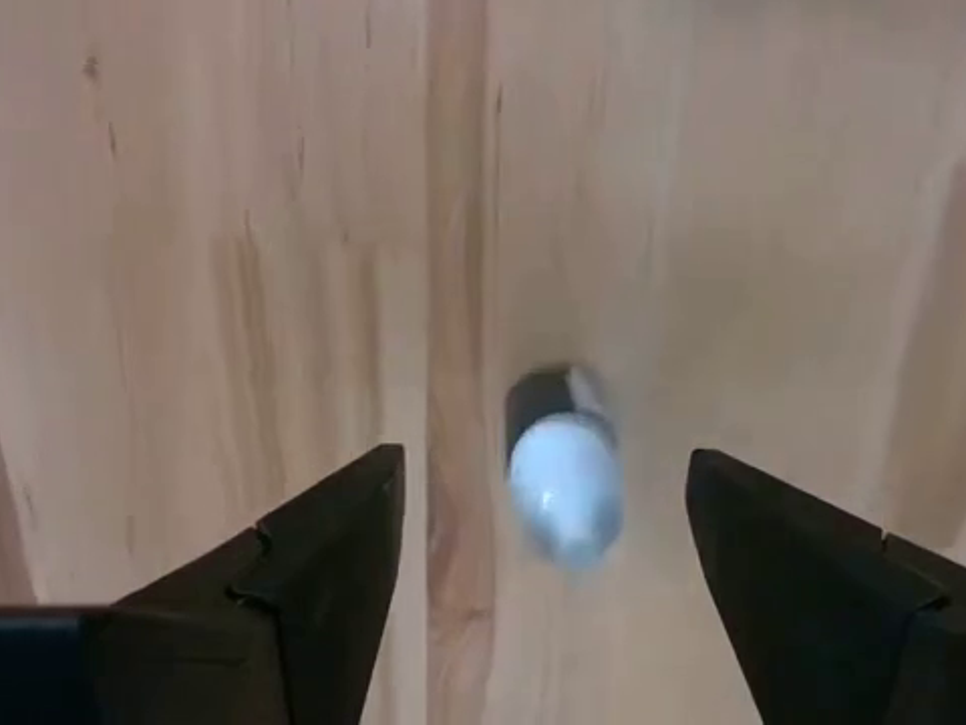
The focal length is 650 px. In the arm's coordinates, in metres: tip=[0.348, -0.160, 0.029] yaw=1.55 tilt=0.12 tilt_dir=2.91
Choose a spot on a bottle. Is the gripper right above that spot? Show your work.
Bottle: at (564, 484)
Spot straight below the gripper: (560, 482)
Error right in the image ≈ 0.000 m
Error up in the image ≈ 0.003 m
Image right, in the arm's axes = (cos(yaw), sin(yaw)) = (cos(1.55), sin(1.55)) = (0.021, 1.000)
Image up, in the arm's axes = (-sin(yaw), cos(yaw)) = (-1.000, 0.021)
Move = error right × image right + error up × image up = 0.000 × (0.021, 1.000) + 0.003 × (-1.000, 0.021) = (-0.003, 0.000) m
New position = tip + move = (0.348, -0.160) + (-0.003, 0.000) = (0.345, -0.160) m
Distance to move = √((-0.003)² + 0.000²) = 0.003 m
Lined up (within 0.02 m)? 0.003 < 0.02, so yes
